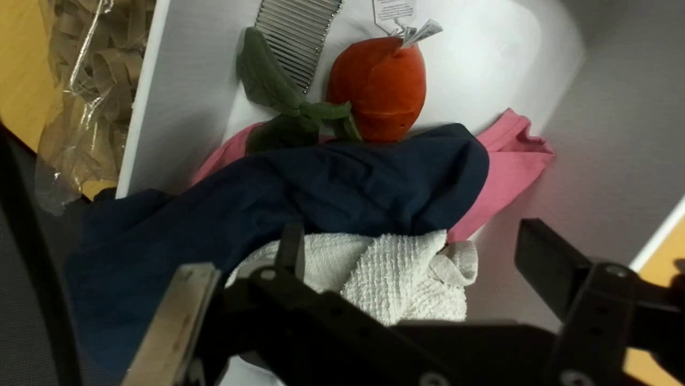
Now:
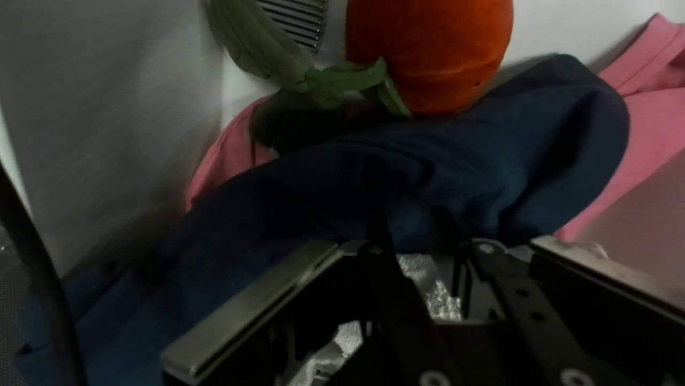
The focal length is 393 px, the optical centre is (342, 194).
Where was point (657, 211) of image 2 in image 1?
[509, 227]
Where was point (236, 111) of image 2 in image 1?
[236, 130]
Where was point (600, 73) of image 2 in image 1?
[477, 136]
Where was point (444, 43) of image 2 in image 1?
[386, 96]
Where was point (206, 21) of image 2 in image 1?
[235, 63]
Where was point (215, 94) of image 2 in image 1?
[226, 114]
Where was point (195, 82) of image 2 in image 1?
[219, 101]
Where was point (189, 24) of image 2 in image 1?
[227, 63]
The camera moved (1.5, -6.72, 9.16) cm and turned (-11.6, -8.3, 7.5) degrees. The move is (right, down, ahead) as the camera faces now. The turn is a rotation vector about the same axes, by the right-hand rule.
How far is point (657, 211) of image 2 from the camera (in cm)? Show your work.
In image 1: (509, 227)
Lens distortion: small
Corrected for the turn = (509, 227) rotated by (11.6, 8.3, -7.5) degrees = (581, 119)
Disparity in y = 119 - 211 = -92 px
Pixels from centre = 119 - 194 = -75 px
Depth = (focal length · move down - pixels from centre · move ahead) / disparity = (393 · (-6.72) - (-75) · 9.16) / (-92) = (-2640.96 - (-687)) / (-92) = -1953.96 / (-92) = 21.2 cm
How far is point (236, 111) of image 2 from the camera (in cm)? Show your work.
In image 1: (236, 130)
Lens distortion: small
Corrected for the turn = (236, 130) rotated by (11.6, 8.3, -7.5) degrees = (279, 59)
Disparity in y = 59 - 111 = -52 px
Pixels from centre = 59 - 194 = -135 px
Depth = (focal length · move down - pixels from centre · move ahead) / disparity = (393 · (-6.72) - (-135) · 9.16) / (-52) = (-2640.96 - (-1236.6)) / (-52) = -1404.36 / (-52) = 27.0 cm
